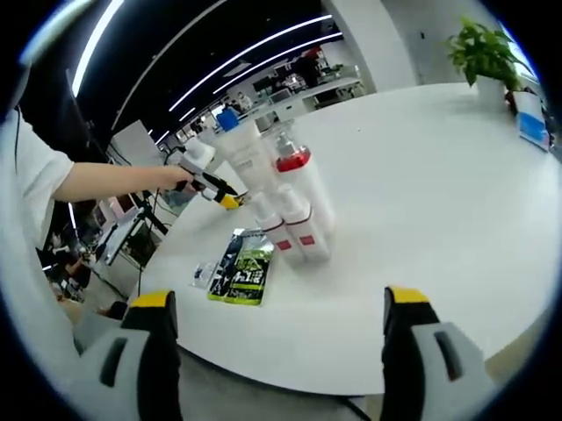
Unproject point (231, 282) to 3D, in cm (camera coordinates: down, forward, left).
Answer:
(11.7, 27.1, 7.7)

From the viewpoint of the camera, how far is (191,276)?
0.336 m

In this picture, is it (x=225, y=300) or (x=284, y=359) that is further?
(x=225, y=300)

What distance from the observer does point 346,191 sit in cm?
31.3

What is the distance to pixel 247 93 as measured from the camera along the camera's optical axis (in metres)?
4.403

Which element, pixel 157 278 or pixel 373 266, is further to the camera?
pixel 157 278

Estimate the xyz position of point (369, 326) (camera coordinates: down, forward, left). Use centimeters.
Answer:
(11.6, 14.0, -8.9)

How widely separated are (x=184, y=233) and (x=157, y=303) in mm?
498

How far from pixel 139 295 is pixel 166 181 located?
0.349m

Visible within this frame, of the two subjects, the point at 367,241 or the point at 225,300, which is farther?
the point at 225,300

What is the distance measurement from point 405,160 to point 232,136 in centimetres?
31.6

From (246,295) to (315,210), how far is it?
0.153 meters

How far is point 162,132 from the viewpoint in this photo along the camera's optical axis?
435.3cm

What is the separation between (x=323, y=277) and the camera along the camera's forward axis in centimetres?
21.2

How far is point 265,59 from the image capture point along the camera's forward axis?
12.292 ft

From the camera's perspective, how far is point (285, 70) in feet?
12.015

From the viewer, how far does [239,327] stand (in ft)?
0.673
